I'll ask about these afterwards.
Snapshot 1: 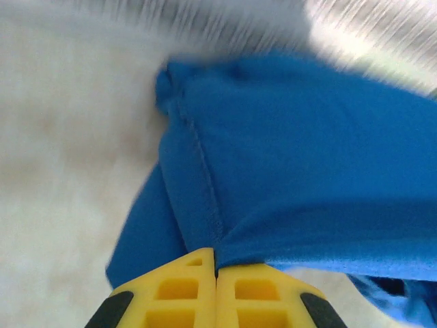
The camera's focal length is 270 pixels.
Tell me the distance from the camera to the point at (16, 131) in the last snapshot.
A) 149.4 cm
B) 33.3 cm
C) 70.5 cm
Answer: B
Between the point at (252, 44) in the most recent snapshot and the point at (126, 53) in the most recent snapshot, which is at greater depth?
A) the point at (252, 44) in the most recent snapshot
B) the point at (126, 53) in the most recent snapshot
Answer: A
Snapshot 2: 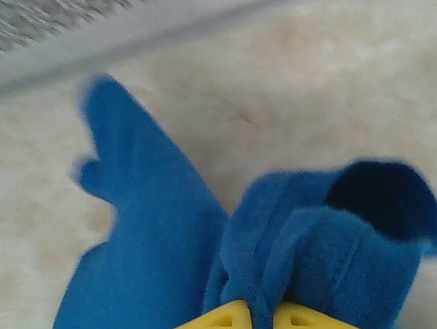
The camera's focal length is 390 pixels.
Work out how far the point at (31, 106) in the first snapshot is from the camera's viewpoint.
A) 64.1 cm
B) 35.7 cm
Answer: B
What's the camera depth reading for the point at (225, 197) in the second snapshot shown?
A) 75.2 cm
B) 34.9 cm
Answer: B
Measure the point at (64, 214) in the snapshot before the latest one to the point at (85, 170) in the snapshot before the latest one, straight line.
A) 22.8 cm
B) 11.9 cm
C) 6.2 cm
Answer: C
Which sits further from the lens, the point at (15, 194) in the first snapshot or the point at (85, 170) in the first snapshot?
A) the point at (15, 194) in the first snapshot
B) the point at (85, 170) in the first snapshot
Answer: B
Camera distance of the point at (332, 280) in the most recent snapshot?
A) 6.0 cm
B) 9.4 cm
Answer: B
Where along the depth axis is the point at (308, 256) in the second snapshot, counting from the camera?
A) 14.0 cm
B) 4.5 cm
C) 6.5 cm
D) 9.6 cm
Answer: D
